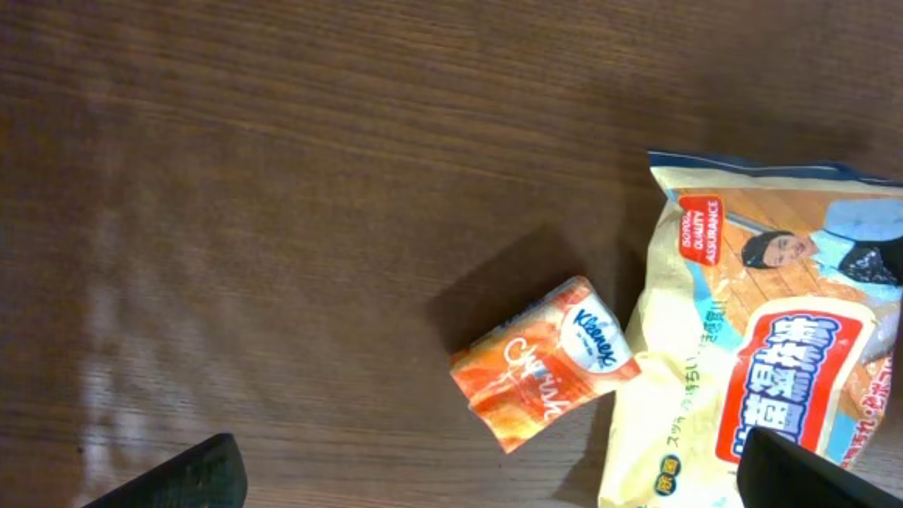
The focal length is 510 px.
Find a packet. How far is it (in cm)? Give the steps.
Pixel: (762, 328)
Endpoints: (631, 346), (890, 391)
Apparent size = √((890 − 631)² + (391 − 346)²) = 263 px
True size ≈ 11.8 cm
Distance = focal length × true size / apparent size = 510 × 11.8 / 263 = 22.9 cm
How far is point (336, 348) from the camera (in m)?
0.25
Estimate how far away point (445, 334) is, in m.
0.25
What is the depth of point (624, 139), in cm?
23.8
